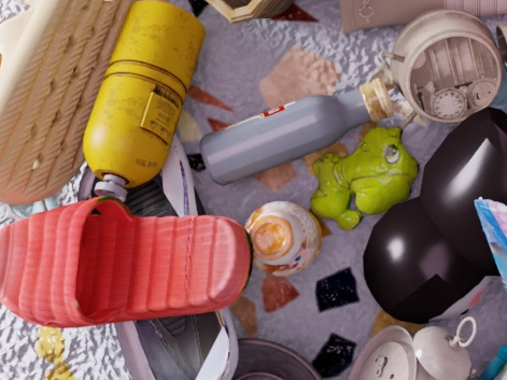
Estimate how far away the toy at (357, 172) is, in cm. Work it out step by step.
Opposite edges: (310, 209), (411, 154)
Physical size ~ 9.9 cm
Size in pixels = sqrt((411 - 310)**2 + (209 - 154)**2) = 115 px
Focal length ~ 990 px
Distance = focal length * physical size / size in pixels = 990 * 9.9 / 115 = 85.2 cm
